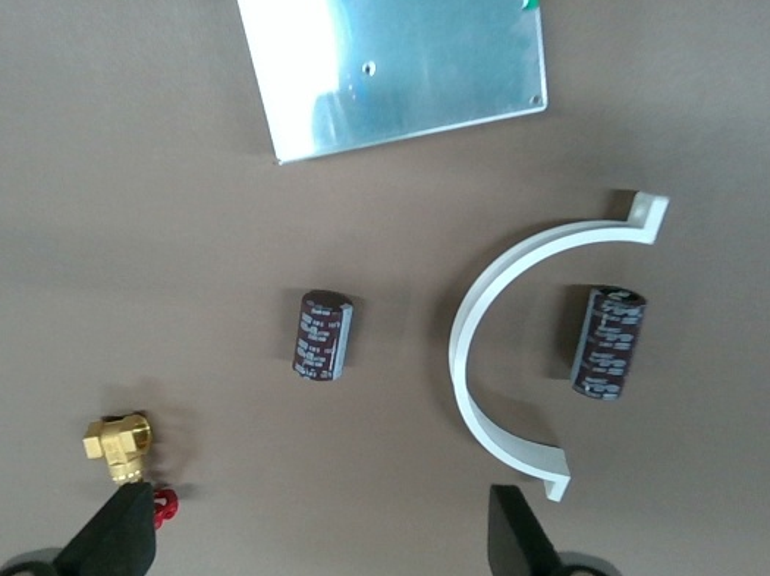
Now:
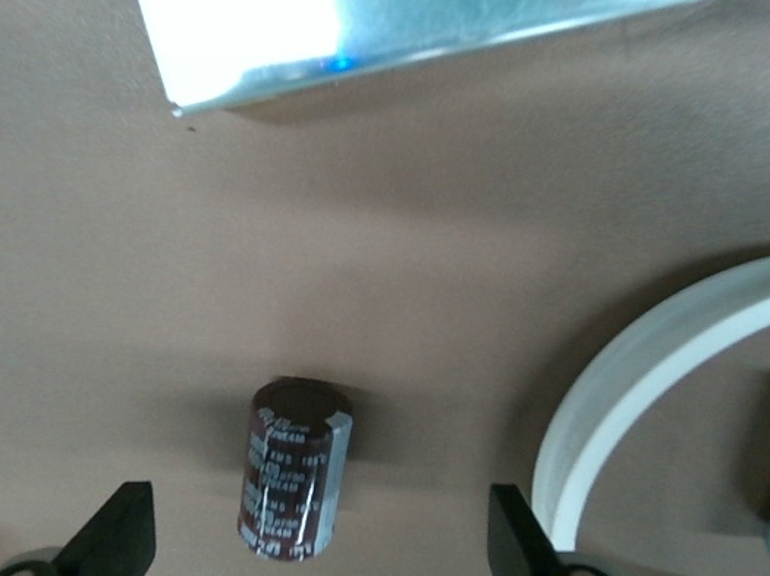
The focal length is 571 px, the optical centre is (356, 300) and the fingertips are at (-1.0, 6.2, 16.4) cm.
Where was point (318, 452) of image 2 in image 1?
[336, 320]
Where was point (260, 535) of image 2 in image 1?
[305, 367]
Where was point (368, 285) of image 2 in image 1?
[361, 241]
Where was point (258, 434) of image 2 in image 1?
[306, 313]
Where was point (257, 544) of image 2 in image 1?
[304, 372]
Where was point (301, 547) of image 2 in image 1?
[326, 373]
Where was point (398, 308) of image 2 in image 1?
[376, 252]
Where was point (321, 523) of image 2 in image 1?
[337, 361]
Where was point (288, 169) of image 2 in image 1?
[322, 182]
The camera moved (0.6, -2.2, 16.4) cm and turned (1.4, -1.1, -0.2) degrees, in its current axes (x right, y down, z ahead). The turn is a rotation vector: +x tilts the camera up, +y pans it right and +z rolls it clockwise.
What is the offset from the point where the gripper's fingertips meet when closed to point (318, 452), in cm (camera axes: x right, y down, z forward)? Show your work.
Match in image 1: (336, 320)
Lens distortion: small
Corrected for the turn = (336, 320) rotated by (-1.4, 1.1, 0.2) degrees = (347, 334)
Disparity in y = 334 - 452 = -118 px
Pixels from centre = 334 - 300 = 34 px
Depth = (focal length × move down - pixels from centre × move ahead) / disparity = (571 × (-2.2) - 34 × 16.4) / (-118) = (-1256.2 - 557.6) / (-118) = -1813.8 / (-118) = 15.4 cm
Right of the camera = (x - centre x) × depth / focal length = (318 - 356) × 15.4 / 571 = -1.0 cm
Down from the camera = (y - centre y) × depth / focal length = (452 - 300) × 15.4 / 571 = 4.1 cm
From the fingertips = (right, down, depth) - fingertips = (-1.0, 4.1, 15.4) - (-1.0, 6.2, 16.4) = (0.0, -2.1, -1.0) cm
Would the fingertips close on that exact spot? no
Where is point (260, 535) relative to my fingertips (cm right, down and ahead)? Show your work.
Match in image 1: (305, 367)
Lens distortion: small
Corrected for the turn = (305, 367) rotated by (-1.4, 1.1, 0.2) degrees = (316, 381)
Disparity in y = 381 - 535 = -154 px
Pixels from centre = 381 - 300 = 81 px
Depth = (focal length × move down - pixels from centre × move ahead) / disparity = (571 × (-2.2) - 81 × 16.4) / (-154) = (-1256.2 - 1328.4) / (-154) = -2584.6 / (-154) = 16.8 cm
Right of the camera = (x - centre x) × depth / focal length = (260 - 356) × 16.8 / 571 = -2.8 cm
Down from the camera = (y - centre y) × depth / focal length = (535 - 300) × 16.8 / 571 = 6.9 cm
From the fingertips = (right, down, depth) - fingertips = (-2.8, 6.9, 16.8) - (-1.0, 6.2, 16.4) = (-1.8, 0.7, 0.4) cm
Would the fingertips close on that exact spot? yes
